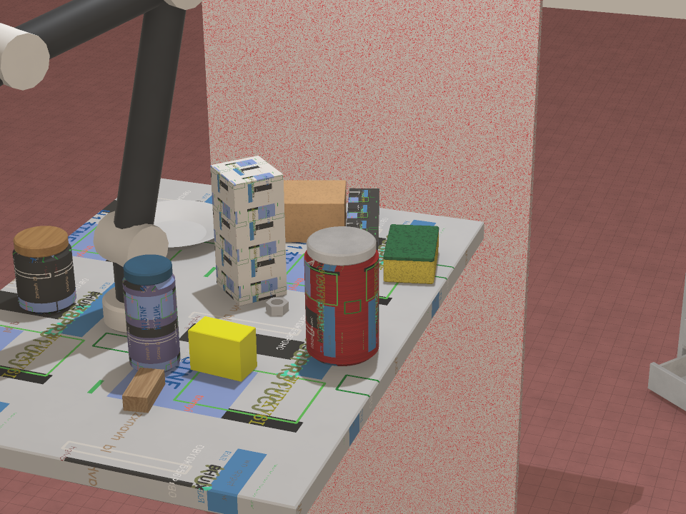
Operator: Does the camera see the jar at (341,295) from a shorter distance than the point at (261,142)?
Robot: Yes.
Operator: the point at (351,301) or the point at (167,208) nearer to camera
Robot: I'd say the point at (351,301).
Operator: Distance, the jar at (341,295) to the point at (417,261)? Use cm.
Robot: That's roughly 25 cm.
